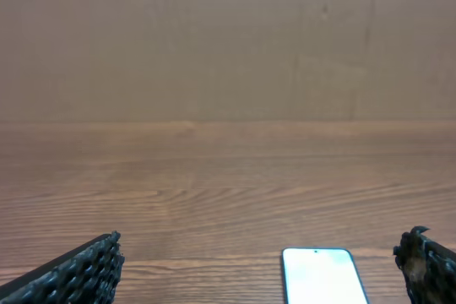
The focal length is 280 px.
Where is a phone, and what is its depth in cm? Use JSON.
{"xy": [322, 279], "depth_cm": 27.0}
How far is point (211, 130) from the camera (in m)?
0.57
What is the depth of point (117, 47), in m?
0.53
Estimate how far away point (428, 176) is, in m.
0.44
